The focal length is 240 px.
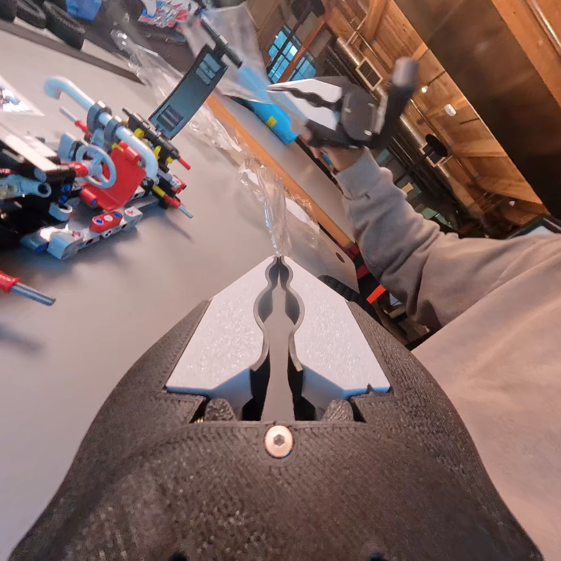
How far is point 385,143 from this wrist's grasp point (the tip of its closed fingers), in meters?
0.320

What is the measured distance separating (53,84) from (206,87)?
11.2 cm

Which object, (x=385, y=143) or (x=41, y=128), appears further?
(x=385, y=143)

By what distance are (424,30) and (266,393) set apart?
436.7 centimetres

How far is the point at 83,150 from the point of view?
0.137 meters

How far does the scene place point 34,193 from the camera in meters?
0.119

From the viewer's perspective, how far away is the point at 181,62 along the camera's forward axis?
1.615 ft

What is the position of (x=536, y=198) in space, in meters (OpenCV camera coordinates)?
(4.725, -1.512, 4.343)

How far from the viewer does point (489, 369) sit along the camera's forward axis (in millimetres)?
242

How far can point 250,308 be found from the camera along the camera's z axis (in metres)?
0.092

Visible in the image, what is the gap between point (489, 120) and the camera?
299.4 cm

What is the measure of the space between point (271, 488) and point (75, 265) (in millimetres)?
170

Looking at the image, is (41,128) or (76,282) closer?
(76,282)

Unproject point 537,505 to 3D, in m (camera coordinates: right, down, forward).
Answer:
(0.172, 0.150, 0.157)

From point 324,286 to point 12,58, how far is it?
1.217 ft

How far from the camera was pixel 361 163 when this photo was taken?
391mm

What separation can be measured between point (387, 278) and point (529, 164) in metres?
4.305

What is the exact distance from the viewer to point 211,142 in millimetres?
436

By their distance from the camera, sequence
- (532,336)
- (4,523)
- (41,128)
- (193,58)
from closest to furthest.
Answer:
(4,523)
(41,128)
(532,336)
(193,58)

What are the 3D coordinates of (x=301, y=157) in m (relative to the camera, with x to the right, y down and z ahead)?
(0.109, -0.623, 1.194)

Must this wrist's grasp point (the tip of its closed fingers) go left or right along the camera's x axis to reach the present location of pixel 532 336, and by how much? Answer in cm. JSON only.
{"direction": "right", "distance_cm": 25.3}

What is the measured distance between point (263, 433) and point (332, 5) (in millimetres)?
7677

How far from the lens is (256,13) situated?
15.585 ft

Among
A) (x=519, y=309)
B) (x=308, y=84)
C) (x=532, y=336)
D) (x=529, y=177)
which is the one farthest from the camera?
(x=529, y=177)

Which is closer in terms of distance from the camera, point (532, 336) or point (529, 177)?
point (532, 336)

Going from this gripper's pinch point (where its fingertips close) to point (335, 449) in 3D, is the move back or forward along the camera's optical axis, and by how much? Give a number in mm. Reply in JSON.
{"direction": "back", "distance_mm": 104}

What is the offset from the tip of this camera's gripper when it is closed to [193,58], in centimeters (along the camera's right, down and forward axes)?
(-18.7, -46.1, 35.1)
